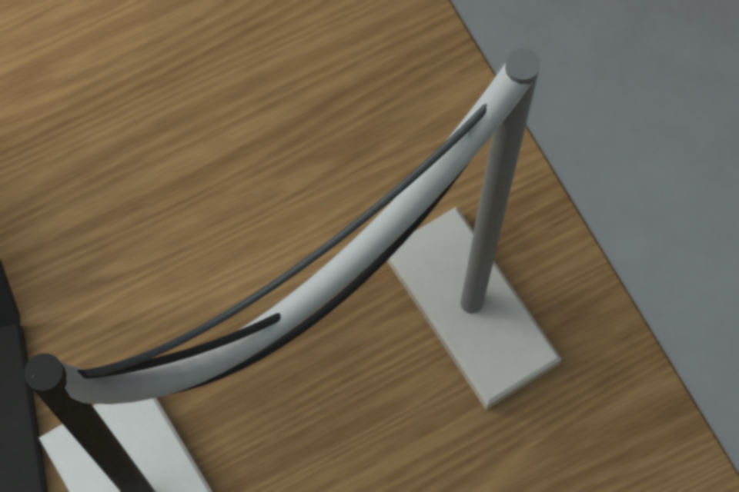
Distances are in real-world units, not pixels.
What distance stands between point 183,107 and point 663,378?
0.327 m

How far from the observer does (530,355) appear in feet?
2.905

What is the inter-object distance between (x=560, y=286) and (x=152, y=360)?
1.086ft

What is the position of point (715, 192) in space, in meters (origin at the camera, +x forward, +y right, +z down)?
(1.773, 0.390, -0.060)

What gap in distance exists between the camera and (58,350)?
0.902 metres

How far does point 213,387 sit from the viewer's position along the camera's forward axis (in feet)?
2.936

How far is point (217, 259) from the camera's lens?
3.017ft

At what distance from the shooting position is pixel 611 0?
1852mm

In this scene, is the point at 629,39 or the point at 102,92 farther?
the point at 629,39

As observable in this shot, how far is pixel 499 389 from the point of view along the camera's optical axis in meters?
0.879

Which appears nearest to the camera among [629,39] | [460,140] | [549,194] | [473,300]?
[460,140]

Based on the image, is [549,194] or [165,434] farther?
[549,194]

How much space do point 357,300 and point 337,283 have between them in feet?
0.726

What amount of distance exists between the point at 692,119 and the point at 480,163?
0.920 meters

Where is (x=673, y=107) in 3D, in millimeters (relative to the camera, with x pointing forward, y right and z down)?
(1807, 350, -160)

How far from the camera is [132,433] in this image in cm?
87.1

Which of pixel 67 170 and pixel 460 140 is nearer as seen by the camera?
pixel 460 140

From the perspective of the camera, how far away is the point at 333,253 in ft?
3.021

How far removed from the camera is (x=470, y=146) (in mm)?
631

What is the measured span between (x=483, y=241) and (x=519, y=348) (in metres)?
0.131

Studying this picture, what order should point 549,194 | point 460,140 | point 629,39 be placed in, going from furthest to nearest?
point 629,39 → point 549,194 → point 460,140

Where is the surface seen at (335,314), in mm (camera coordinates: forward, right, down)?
(909, -20, 39)

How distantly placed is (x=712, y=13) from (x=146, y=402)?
1.161 metres
